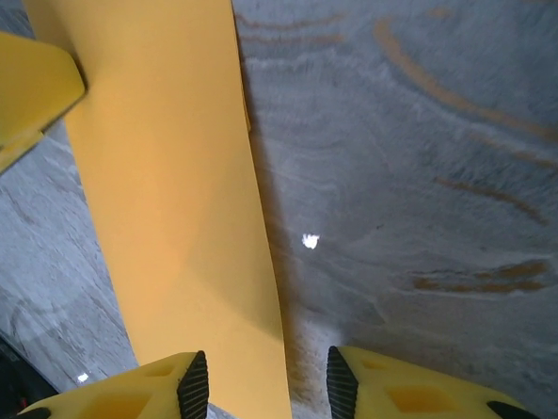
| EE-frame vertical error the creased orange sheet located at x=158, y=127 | up by 5.2cm |
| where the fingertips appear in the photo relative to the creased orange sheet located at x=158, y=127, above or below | below |
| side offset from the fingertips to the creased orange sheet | left by 3.2cm |
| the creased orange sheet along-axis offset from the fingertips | 4.2cm |
